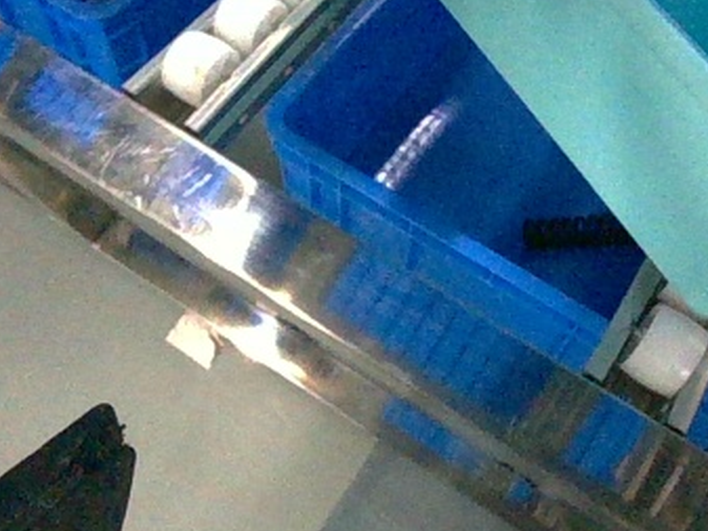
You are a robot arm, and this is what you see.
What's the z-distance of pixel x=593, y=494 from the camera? Seen from the camera, pixel x=593, y=494 lies at a depth of 292 millimetres.
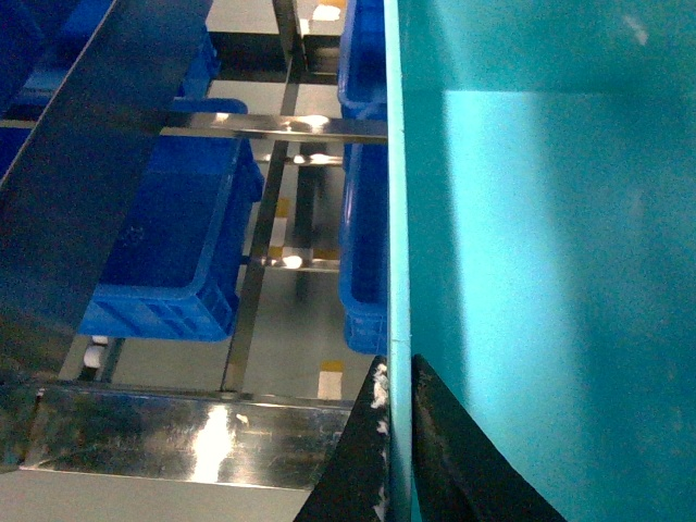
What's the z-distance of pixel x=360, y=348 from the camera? Seen from the camera, pixel x=360, y=348 lies at a depth of 580 millimetres.
